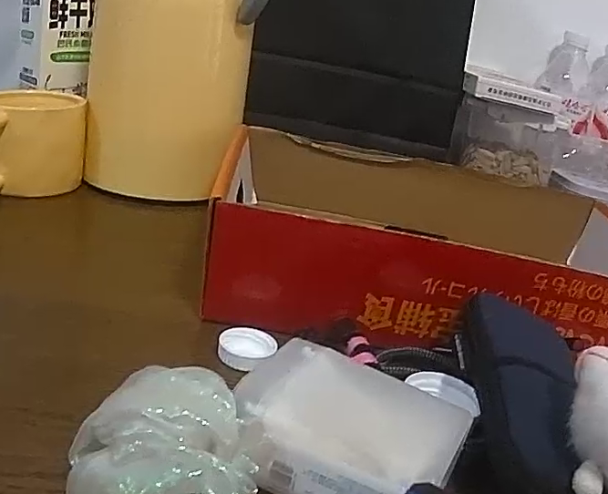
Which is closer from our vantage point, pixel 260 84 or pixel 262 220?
pixel 262 220

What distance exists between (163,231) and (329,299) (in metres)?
0.181

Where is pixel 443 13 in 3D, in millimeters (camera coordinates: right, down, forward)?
(148, -239, 663)

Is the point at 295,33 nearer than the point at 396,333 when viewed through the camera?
No

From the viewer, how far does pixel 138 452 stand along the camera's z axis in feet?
0.633

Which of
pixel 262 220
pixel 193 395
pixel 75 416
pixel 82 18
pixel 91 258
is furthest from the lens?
pixel 82 18

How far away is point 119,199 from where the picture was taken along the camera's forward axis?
0.560m

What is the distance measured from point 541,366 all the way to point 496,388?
31mm

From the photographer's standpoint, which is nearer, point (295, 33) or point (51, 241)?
point (51, 241)

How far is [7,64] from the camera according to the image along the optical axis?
767 mm

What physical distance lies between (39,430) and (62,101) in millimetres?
397

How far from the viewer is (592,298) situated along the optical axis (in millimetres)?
370

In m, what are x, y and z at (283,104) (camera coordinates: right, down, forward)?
(-0.018, -0.147, 0.695)

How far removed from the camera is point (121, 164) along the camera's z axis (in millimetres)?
553

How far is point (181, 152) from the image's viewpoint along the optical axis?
555mm

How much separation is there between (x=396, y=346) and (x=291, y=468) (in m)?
0.164

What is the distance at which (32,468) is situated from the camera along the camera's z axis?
23.5 centimetres

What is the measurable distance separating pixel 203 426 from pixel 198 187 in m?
0.386

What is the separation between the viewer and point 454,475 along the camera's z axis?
0.281 metres

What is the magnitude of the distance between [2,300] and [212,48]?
280mm

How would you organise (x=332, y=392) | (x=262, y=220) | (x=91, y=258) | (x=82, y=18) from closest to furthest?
(x=332, y=392) → (x=262, y=220) → (x=91, y=258) → (x=82, y=18)

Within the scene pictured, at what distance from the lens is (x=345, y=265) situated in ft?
1.191

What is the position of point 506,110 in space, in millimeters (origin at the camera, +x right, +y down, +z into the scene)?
(210, -141, 671)
